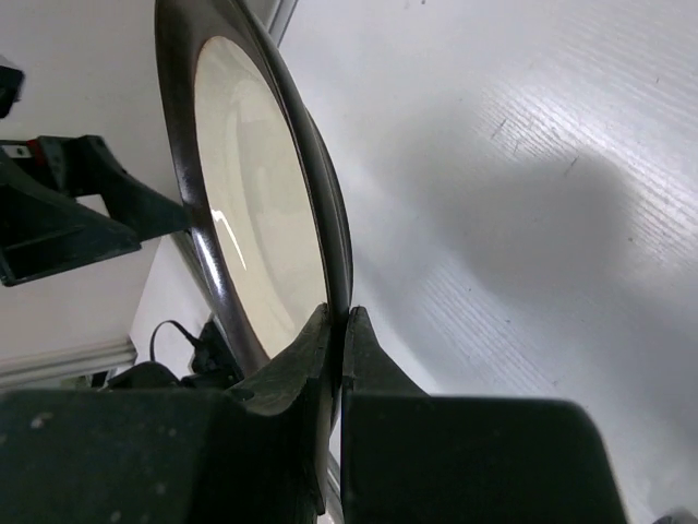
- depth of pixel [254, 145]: 21.3 centimetres
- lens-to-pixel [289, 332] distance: 23.4 centimetres
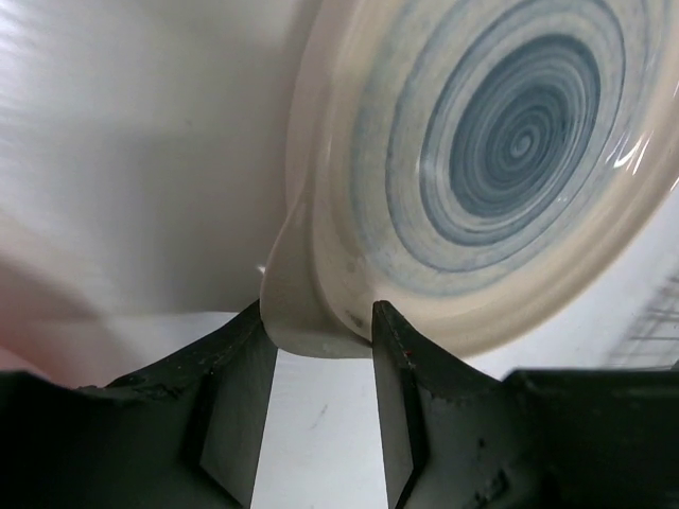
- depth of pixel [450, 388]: 7.0 centimetres
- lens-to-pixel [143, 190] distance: 10.8 centimetres
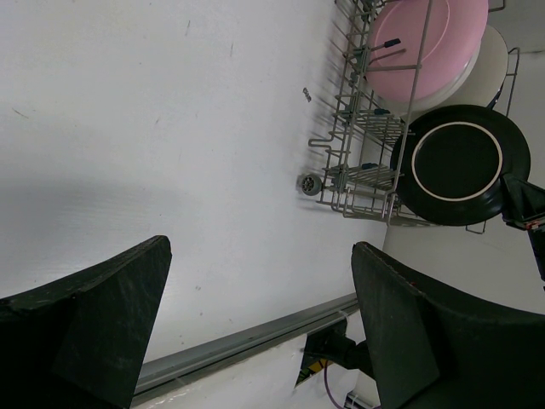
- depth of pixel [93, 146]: 29.3 centimetres
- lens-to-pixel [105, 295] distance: 9.4 centimetres
